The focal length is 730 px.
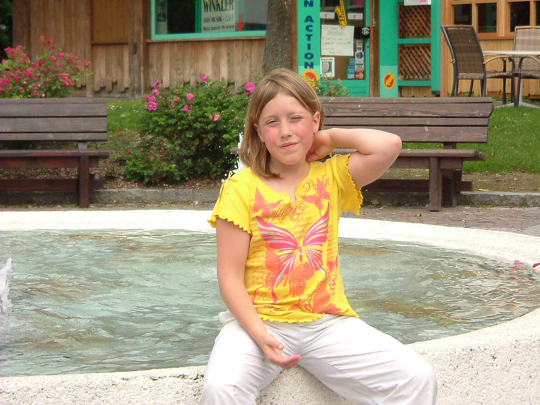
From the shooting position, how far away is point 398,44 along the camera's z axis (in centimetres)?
1419

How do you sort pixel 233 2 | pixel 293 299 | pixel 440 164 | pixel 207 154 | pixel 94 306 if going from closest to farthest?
pixel 293 299, pixel 94 306, pixel 440 164, pixel 207 154, pixel 233 2

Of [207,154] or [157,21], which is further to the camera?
[157,21]

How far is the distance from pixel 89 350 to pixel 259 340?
0.86m

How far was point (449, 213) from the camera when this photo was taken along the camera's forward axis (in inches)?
263

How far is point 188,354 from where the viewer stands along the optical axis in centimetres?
242

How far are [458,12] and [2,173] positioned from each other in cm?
1013

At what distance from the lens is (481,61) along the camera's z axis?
11.8 meters

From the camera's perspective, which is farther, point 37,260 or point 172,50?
point 172,50

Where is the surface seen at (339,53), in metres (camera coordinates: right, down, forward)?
(1.31, -2.82, 13.91)

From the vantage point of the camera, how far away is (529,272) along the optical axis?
3389mm

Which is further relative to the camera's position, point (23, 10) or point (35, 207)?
point (23, 10)

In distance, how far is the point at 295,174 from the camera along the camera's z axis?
7.36 feet

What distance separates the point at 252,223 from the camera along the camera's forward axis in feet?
6.93

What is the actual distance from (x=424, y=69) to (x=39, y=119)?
888cm

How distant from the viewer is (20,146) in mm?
8938

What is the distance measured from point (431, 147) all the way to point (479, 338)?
7440 mm

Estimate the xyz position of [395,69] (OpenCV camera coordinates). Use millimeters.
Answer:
(2390, -2546, 14000)

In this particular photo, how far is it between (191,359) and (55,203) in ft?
19.5

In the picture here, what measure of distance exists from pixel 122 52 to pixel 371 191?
9441 mm

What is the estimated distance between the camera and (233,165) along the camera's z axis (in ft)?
27.8

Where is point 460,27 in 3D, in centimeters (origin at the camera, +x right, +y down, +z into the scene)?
(296, -272, 1139)

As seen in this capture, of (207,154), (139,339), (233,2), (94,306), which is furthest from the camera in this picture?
(233,2)
